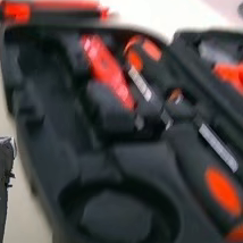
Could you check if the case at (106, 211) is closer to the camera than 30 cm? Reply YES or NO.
YES
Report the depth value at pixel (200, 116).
About 30.6 cm
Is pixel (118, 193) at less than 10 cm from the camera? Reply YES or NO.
NO
